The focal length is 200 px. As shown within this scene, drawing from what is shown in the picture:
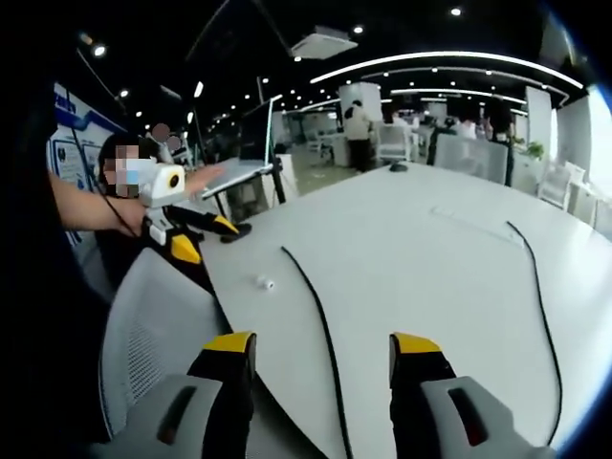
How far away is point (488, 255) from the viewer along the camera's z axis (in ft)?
1.05

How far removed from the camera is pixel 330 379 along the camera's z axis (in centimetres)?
20.3

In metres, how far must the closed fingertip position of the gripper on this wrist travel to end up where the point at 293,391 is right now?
0.15

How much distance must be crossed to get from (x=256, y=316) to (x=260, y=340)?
0.05 m

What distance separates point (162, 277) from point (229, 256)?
216mm

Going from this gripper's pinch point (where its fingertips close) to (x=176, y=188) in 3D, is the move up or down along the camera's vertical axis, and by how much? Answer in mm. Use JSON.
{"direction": "up", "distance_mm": 143}

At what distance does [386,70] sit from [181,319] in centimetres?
564.0

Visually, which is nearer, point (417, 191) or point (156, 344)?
point (156, 344)

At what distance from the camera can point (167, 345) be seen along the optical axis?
6.98 inches

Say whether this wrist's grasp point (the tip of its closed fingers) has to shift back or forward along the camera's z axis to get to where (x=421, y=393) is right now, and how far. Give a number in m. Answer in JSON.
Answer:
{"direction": "back", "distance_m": 0.079}

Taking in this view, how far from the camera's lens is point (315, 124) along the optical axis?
491.1 cm

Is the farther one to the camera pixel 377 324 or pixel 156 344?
pixel 377 324

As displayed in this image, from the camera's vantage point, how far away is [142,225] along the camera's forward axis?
0.801 feet

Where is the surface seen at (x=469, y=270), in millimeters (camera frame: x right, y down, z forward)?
(302, 64, 305)

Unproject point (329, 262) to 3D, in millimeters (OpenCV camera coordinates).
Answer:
(30, 51, 405)

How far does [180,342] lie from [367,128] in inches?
144.09

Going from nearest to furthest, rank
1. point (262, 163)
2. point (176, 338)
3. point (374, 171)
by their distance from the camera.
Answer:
1. point (176, 338)
2. point (262, 163)
3. point (374, 171)

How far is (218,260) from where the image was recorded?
18.48 inches

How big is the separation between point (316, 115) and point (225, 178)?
5214 millimetres

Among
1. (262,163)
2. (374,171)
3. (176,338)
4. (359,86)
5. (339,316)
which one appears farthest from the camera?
(359,86)

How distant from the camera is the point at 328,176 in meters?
3.69

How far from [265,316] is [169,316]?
0.16m

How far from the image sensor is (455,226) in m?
0.44

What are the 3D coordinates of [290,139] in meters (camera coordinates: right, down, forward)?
(-0.664, -2.657, 4.993)

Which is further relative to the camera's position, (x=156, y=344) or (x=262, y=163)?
(x=262, y=163)

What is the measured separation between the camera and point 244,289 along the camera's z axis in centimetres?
36.9

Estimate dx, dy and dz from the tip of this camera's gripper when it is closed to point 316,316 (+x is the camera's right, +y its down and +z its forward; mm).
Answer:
(-2, 60, 170)
